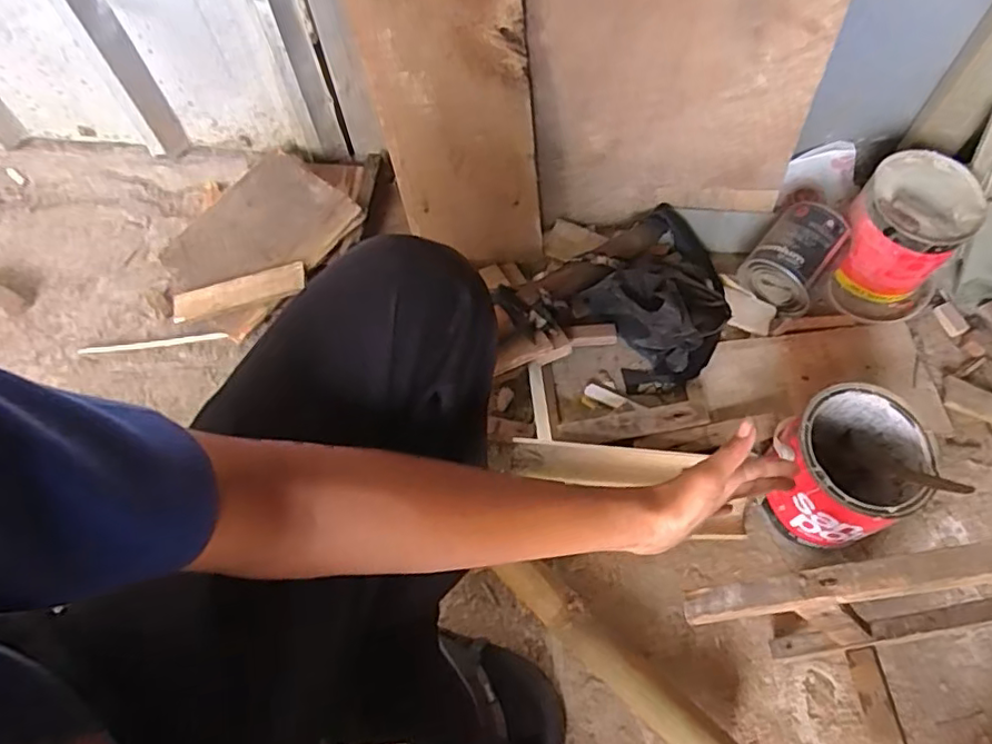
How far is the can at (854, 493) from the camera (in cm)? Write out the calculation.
Opposite edges: (764, 497), (933, 496)
Physical span ≈ 19.7 cm
Span in pixels = √((933 − 764)² + (497 − 496)²) = 169 px
Focal length ≈ 630 px
Distance = focal length × physical span ÷ span in pixels = 630 × 19.7 ÷ 169 = 73.4 cm
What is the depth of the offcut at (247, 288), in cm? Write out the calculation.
Opposite edges: (172, 312), (305, 275)
Physical span ≈ 19.4 cm
Span in pixels = √((305 − 172)² + (312 − 275)²) = 138 px
Distance = focal length × physical span ÷ span in pixels = 630 × 19.4 ÷ 138 = 88.6 cm
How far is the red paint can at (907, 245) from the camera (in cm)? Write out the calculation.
Opposite edges: (953, 158), (845, 313)
Physical span ≈ 27.0 cm
Span in pixels = √((953 − 845)² + (313 − 158)²) = 189 px
Distance = focal length × physical span ÷ span in pixels = 630 × 27.0 ÷ 189 = 90.0 cm
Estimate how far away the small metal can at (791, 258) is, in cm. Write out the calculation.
Opposite edges: (832, 207), (762, 301)
Physical span ≈ 16.7 cm
Span in pixels = √((832 − 762)² + (301 − 207)²) = 117 px
Distance = focal length × physical span ÷ span in pixels = 630 × 16.7 ÷ 117 = 89.9 cm
